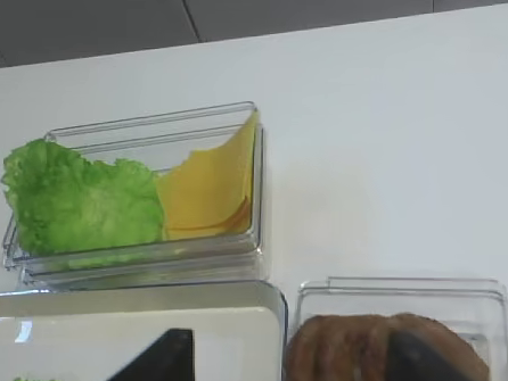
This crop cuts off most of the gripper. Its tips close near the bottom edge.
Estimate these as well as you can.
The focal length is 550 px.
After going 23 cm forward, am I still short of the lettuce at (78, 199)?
yes
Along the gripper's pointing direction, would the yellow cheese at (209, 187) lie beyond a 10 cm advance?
yes
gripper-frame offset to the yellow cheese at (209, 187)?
It's 6.5 cm to the left, 4.7 cm down and 34.0 cm forward in the gripper's frame.
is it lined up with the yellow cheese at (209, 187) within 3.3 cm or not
no
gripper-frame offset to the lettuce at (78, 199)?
The fingertips will meet the lettuce at (78, 199) after a gripper-frame move of 17.9 cm to the left, 6.3 cm down and 35.7 cm forward.
